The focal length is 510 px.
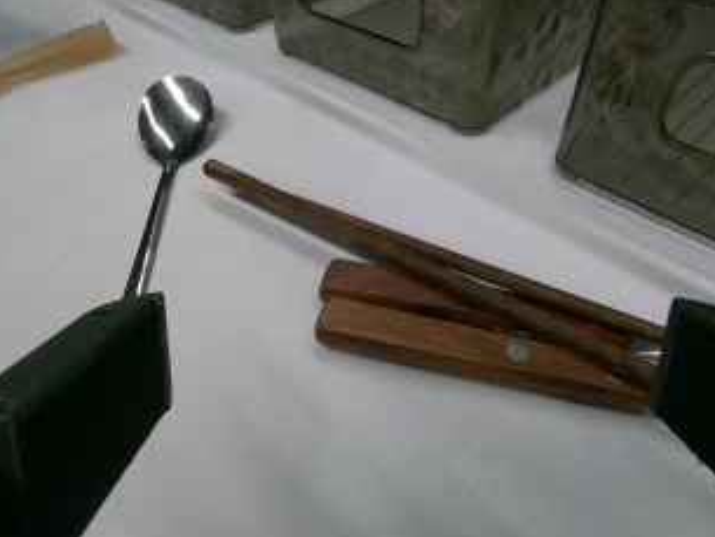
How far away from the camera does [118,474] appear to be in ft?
0.237

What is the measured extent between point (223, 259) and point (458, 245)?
8.8cm

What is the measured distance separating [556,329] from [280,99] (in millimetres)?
189

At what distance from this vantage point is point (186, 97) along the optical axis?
0.245 meters

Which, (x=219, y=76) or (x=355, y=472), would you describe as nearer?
(x=355, y=472)

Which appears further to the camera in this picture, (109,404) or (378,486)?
(378,486)

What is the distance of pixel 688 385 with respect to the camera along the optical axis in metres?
0.084

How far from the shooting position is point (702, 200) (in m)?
0.177

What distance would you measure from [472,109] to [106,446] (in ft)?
0.676

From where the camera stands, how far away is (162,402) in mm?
85

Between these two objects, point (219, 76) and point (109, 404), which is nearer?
point (109, 404)

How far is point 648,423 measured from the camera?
14.1cm

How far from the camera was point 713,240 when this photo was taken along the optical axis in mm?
182

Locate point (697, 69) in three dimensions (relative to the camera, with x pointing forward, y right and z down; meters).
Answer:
(0.247, 0.166, -0.097)

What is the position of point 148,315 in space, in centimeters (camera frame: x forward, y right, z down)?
(8.1, -3.3, 0.7)

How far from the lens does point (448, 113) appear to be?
238mm

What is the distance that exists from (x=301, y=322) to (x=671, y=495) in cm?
11.4
